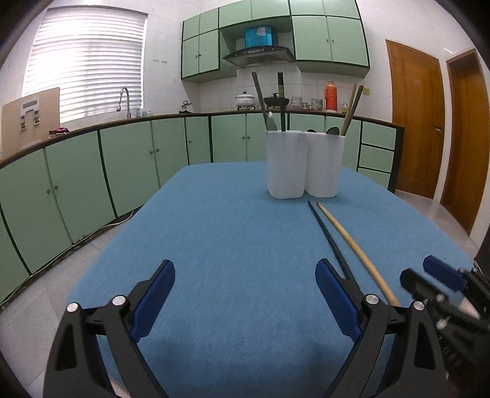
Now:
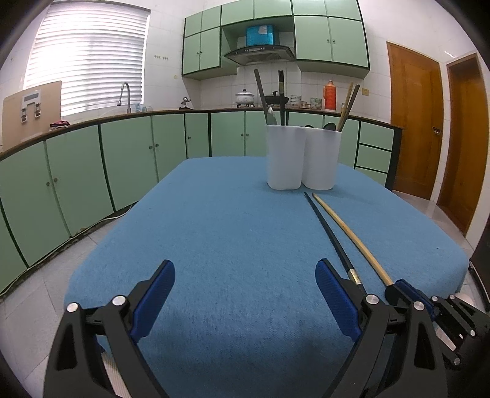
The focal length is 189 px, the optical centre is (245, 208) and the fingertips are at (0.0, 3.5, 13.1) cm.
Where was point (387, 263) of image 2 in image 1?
[391, 278]
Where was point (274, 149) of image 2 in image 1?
[275, 156]
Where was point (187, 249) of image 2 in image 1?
[188, 254]
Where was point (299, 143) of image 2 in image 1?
[301, 149]
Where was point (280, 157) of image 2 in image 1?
[282, 164]
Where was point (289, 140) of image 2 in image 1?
[290, 146]
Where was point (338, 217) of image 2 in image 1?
[341, 227]
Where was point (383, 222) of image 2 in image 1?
[387, 231]
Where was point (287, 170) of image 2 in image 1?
[289, 178]
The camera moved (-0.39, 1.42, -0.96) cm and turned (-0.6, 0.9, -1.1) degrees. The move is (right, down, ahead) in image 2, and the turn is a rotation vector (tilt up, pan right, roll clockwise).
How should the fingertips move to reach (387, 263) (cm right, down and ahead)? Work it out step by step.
Match in image 1: (391, 278)
Lens distortion: too large to triangulate
Depth by eye: about 16.5 cm
Right of the camera: about 16.5 cm
Down from the camera: about 6.3 cm
Offset = (right, down, depth) - fingertips = (16.5, 6.3, 16.5) - (0.0, 3.5, 13.1) = (16.5, 2.8, 3.4) cm
Between the fingers? no
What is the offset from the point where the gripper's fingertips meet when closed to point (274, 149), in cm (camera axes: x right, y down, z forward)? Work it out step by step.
Match in image 1: (275, 156)
Lens distortion: small
Without the rotation = (275, 156) rotated by (0.6, -0.9, 1.1) degrees = (273, 155)
Disparity in y = 155 - 149 = 6 px, too small to triangulate
Depth by eye: about 32.5 cm
Right of the camera: about 5.3 cm
Down from the camera: about -10.7 cm
Offset = (right, down, depth) - fingertips = (5.3, -10.7, 32.5) - (0.0, 3.5, 13.1) = (5.3, -14.2, 19.4) cm
Between the fingers? no
